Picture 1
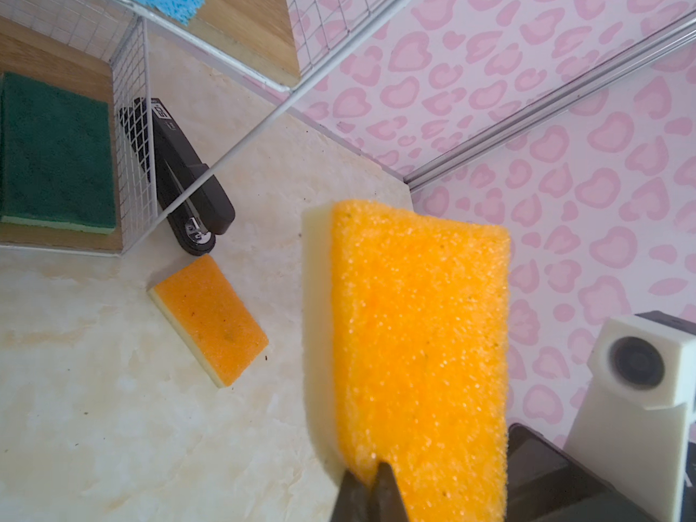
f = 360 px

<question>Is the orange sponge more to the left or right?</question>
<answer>left</answer>
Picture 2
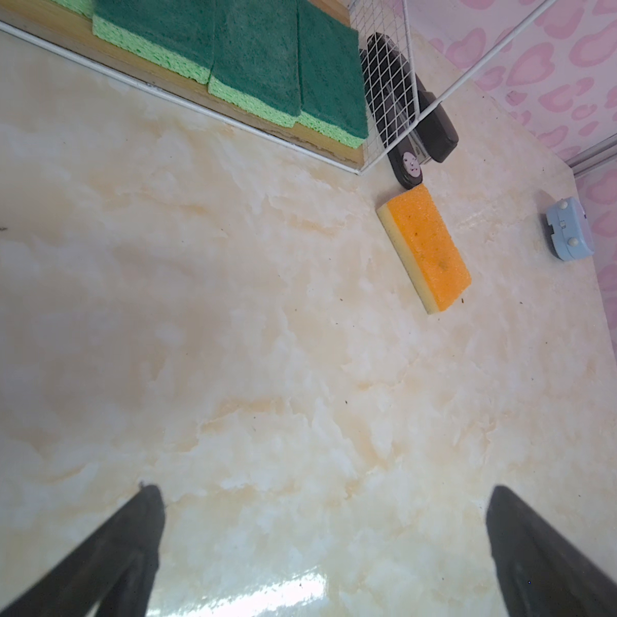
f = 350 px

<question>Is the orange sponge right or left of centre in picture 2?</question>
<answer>right</answer>
